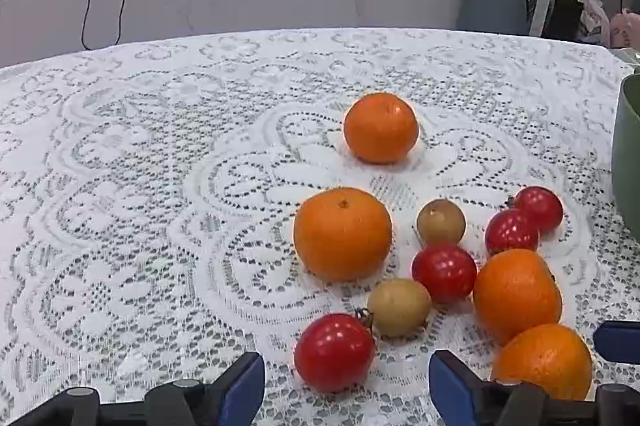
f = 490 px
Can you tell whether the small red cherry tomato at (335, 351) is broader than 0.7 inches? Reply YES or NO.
YES
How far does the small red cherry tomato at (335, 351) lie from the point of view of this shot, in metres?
0.184 metres
